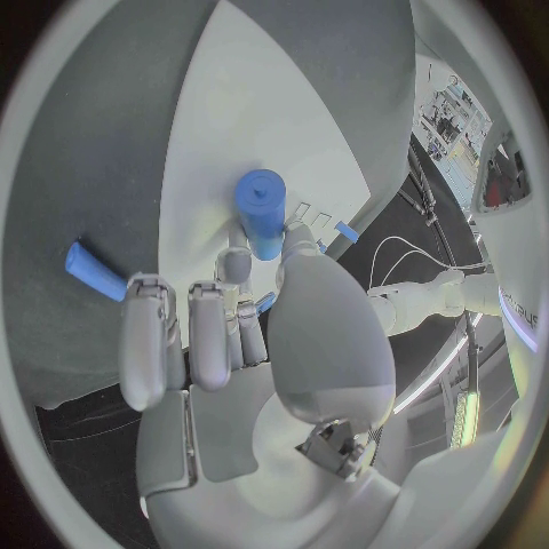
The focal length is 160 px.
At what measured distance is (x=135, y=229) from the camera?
0.076 meters

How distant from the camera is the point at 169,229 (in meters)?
0.091

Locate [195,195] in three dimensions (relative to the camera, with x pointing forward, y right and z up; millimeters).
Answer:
(86, -47, 40)

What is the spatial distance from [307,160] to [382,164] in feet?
0.709

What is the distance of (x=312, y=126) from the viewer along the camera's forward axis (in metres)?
0.094

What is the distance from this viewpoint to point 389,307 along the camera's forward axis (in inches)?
12.24

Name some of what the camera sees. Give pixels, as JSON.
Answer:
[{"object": "short blue plastic cylinder", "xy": [260, 211]}]

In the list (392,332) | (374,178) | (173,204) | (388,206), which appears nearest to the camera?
(173,204)

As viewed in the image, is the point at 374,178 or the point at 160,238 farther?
the point at 374,178

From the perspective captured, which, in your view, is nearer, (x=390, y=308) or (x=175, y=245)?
(x=175, y=245)

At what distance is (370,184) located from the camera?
240mm

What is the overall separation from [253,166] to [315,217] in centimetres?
9.4

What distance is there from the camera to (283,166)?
0.360ft

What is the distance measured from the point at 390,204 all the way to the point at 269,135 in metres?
0.732

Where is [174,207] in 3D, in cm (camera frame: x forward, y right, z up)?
(8.2, -5.9, 3.3)

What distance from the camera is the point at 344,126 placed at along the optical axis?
0.358ft

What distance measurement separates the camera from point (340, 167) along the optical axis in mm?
151

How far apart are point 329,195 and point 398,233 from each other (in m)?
0.610
